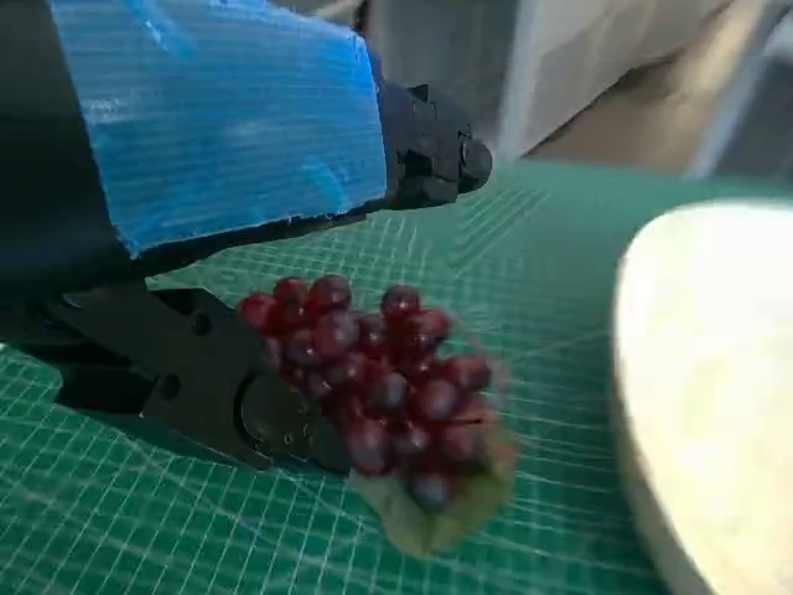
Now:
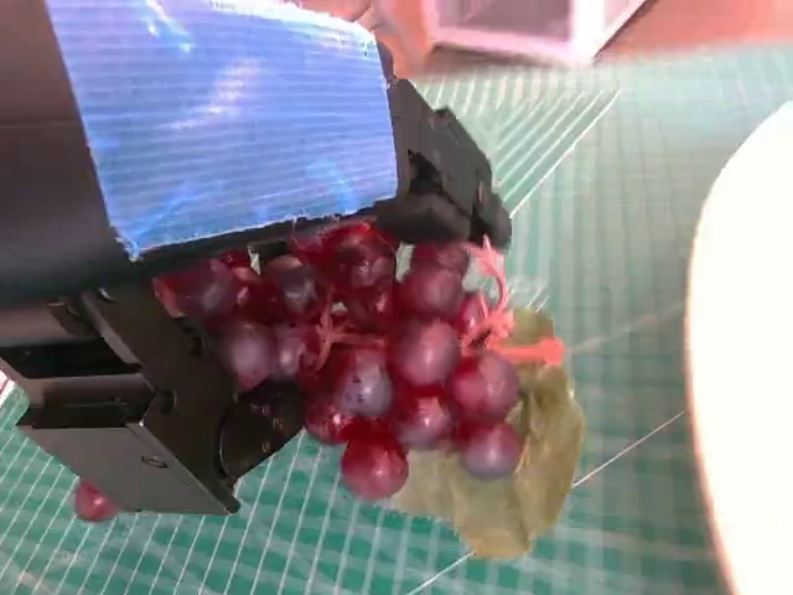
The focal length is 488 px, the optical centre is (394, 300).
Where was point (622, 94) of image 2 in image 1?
[548, 196]
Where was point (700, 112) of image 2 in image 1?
[601, 219]
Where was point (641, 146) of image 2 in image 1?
[561, 234]
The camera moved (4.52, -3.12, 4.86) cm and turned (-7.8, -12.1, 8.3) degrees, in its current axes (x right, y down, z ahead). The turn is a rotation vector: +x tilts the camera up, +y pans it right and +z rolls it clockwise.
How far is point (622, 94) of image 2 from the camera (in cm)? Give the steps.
Match in image 1: (548, 196)
Lens distortion: small
With the camera's turn undone = (548, 196) rotated by (7.8, 12.1, -8.3) degrees = (656, 77)
Shift in x = 656 - 622 = 34 px
Pixels from centre = 656 - 394 = 262 px
Depth = (focal length × move right - pixels from centre × move ahead) / shift = (488 × 4.52 - 262 × 4.86) / 34 = (2205.76 - 1273.32) / 34 = 932.44 / 34 = 27.4 cm
